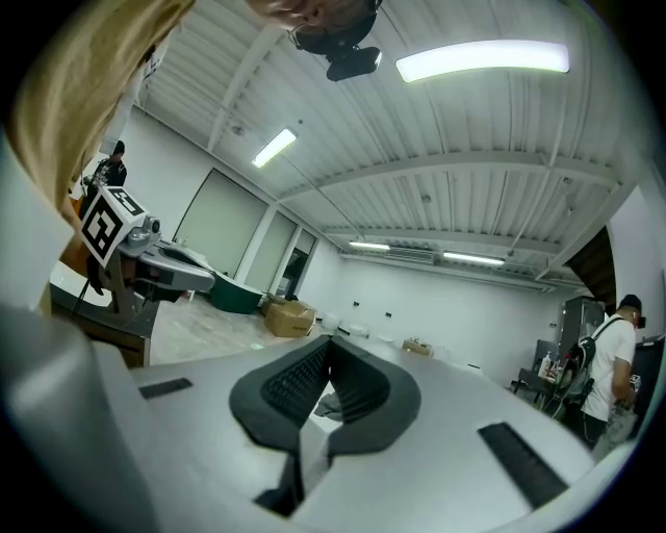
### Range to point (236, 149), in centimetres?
232.8 cm

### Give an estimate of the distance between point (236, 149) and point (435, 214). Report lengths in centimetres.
382.9 cm

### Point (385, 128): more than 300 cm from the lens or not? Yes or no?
no

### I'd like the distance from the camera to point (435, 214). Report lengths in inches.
92.3 in

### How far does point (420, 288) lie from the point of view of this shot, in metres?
3.916 m

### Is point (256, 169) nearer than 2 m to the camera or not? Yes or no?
no

